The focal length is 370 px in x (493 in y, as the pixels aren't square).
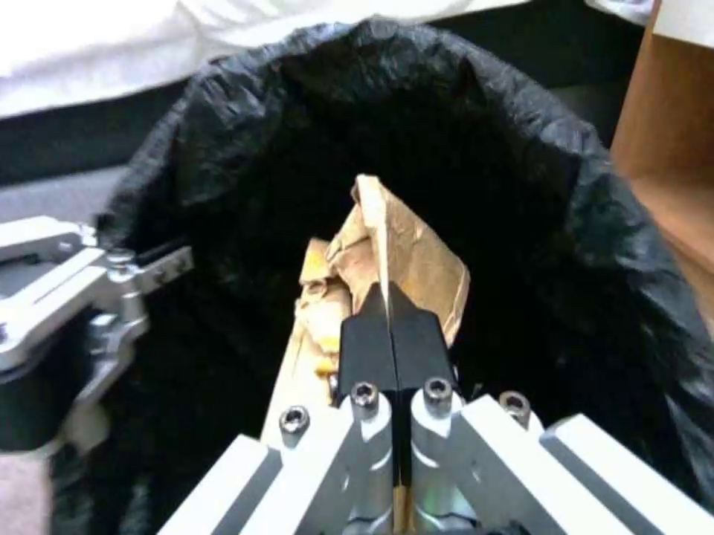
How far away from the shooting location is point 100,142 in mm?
525

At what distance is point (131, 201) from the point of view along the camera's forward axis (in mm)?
177

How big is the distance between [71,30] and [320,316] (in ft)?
1.547

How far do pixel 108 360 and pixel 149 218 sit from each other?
5.5 centimetres

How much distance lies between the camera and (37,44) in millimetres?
422

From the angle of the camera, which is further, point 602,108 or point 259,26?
point 602,108

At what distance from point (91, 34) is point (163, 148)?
360mm

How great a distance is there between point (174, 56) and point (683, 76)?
31.98 inches

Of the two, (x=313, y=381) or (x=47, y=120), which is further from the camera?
(x=47, y=120)

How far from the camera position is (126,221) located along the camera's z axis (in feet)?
0.574

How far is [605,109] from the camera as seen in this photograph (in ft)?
2.374

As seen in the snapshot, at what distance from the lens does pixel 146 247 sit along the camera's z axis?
18.3 cm

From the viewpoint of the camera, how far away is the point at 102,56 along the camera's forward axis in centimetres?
44.6

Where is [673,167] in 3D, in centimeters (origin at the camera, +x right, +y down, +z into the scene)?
(61.9, -14.3, 70.6)

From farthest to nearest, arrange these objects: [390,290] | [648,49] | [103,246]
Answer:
[648,49] → [103,246] → [390,290]

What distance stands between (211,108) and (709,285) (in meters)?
0.724

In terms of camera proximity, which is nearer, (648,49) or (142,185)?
(142,185)

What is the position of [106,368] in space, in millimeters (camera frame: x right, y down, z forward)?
(-107, 33, 157)

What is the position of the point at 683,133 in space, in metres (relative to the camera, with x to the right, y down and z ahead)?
(0.612, -0.185, 0.676)

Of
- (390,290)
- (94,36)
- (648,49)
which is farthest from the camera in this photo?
(648,49)

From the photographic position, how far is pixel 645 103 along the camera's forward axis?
0.634m

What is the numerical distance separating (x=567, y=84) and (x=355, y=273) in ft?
2.372

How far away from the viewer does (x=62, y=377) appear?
0.468 ft
